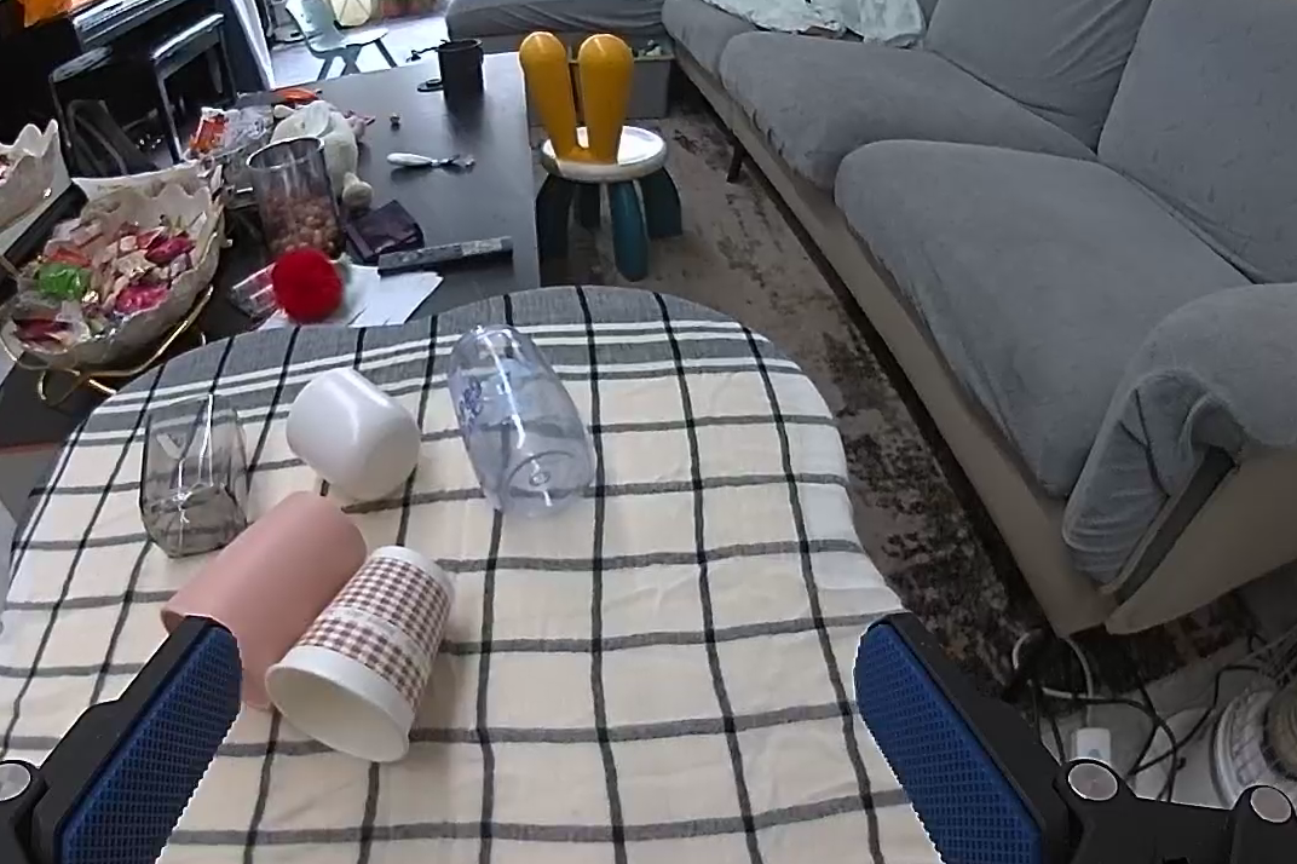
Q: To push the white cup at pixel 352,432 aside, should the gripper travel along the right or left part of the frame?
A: left
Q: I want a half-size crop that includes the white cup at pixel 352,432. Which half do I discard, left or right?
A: right
